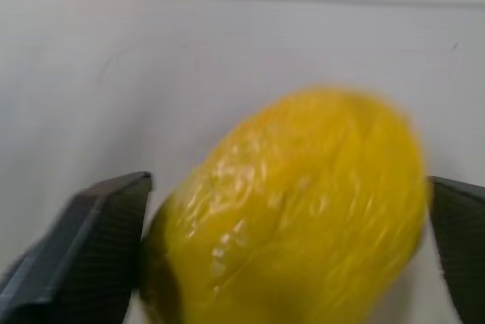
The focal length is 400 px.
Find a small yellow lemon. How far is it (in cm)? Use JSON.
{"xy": [276, 247], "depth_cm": 7.2}
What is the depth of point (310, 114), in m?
0.081
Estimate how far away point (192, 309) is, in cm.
7.1
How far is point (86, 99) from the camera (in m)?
0.160
